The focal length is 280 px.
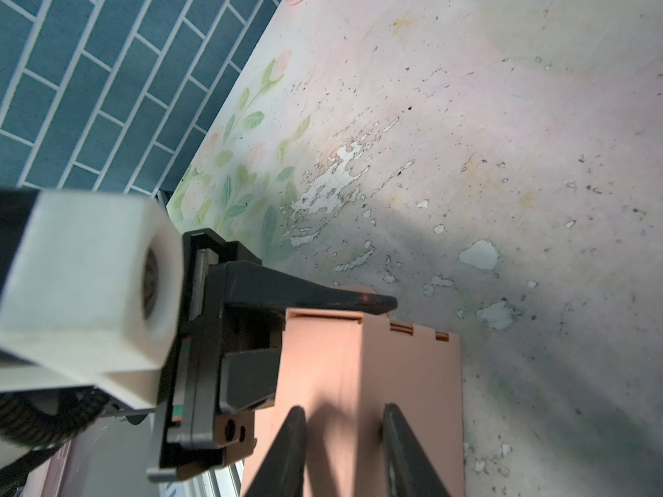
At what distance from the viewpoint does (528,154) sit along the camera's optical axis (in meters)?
0.172

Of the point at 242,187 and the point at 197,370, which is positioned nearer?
the point at 197,370

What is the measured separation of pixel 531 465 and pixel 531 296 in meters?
0.078

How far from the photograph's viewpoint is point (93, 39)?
427mm

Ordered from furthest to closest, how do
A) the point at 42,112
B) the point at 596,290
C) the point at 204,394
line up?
1. the point at 42,112
2. the point at 596,290
3. the point at 204,394

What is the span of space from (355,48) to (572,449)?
35.4 centimetres

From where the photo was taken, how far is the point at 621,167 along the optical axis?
0.142 m

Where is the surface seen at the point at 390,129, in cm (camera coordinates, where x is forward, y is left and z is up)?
(24.6, -5.2, 9.6)

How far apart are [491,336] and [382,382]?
3.69 inches

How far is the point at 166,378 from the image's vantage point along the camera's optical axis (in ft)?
0.378

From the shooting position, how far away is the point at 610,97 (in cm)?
15.4

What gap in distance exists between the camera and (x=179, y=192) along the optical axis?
1.674ft

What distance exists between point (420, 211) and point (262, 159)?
0.234 meters

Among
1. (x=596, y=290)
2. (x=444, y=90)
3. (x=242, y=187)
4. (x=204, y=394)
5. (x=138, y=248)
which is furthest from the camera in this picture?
(x=242, y=187)

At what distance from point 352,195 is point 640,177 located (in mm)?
179

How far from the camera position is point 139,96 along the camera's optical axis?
0.486 meters

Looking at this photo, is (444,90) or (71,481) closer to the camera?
(444,90)

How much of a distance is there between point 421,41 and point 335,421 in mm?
289

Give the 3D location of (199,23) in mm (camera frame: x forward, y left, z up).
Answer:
(478, 212, 341)

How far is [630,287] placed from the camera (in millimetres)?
127

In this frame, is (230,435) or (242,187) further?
(242,187)

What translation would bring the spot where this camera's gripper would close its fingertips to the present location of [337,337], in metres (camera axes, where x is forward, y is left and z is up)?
(0.007, 0.000, 0.024)

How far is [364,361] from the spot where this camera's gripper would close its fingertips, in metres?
0.020

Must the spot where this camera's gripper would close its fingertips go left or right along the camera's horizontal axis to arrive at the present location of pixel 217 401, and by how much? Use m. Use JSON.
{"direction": "left", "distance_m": 0.046}

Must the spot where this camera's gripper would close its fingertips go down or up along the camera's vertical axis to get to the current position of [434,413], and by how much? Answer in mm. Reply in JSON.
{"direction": "down", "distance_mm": 19}

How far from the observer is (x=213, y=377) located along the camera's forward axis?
11.0 cm

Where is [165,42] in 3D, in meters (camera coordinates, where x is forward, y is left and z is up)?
(0.468, 0.263, 0.305)
